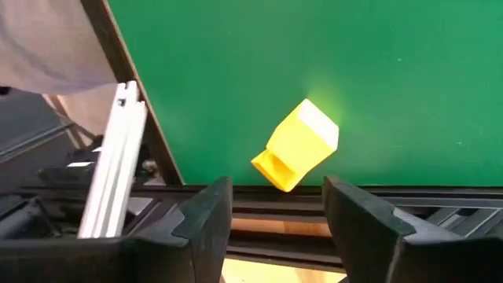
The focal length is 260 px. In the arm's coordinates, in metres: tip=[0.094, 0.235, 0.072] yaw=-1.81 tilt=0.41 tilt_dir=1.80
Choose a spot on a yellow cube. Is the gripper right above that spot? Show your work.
Yellow cube: pixel (302, 141)
Where the gripper would land: (306, 134)
Offset right in the image ≈ -0.002 m
Offset up in the image ≈ -0.005 m
Image right, in the arm's axes = (cos(yaw), sin(yaw)) = (cos(-1.81), sin(-1.81)) = (-0.237, -0.972)
Image up, in the arm's axes = (-sin(yaw), cos(yaw)) = (0.972, -0.237)
Move = offset right × image right + offset up × image up = -0.002 × (-0.237, -0.972) + (-0.005) × (0.972, -0.237) = (-0.004, 0.003) m
New position = tip + move = (0.094, 0.235) + (-0.004, 0.003) = (0.090, 0.238) m
Length of the move = √((-0.004)² + 0.003²) = 0.005 m
Lined up (within 0.02 m)? 0.005 < 0.02, so yes
